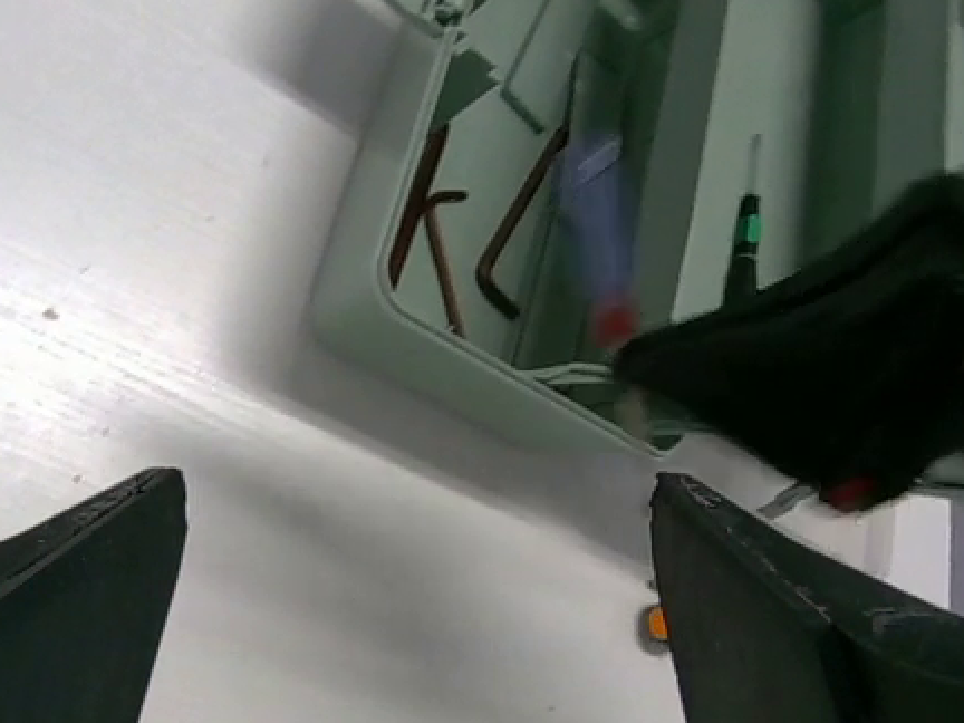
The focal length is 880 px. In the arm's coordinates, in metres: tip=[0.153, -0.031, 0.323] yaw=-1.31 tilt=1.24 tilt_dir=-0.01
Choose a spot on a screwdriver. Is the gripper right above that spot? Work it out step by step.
Screwdriver: pixel (746, 217)
Going straight down, the gripper lands at: (12, 571)
Error right in the image ~ 0.354 m
Error up in the image ~ 0.220 m
Image right, in the arm's axes = (cos(yaw), sin(yaw)) = (cos(-1.31), sin(-1.31)) = (0.258, -0.966)
Image up, in the arm's axes = (-sin(yaw), cos(yaw)) = (0.966, 0.258)
Move = error right * image right + error up * image up = 0.354 * (0.258, -0.966) + 0.220 * (0.966, 0.258) = (0.304, -0.285) m
Target = tip + move = (0.153, -0.031) + (0.304, -0.285) = (0.457, -0.316) m
Distance to move = sqrt(0.304**2 + (-0.285)**2) = 0.417 m
Lined up (within 0.02 m)? 0.417 >= 0.02, so no
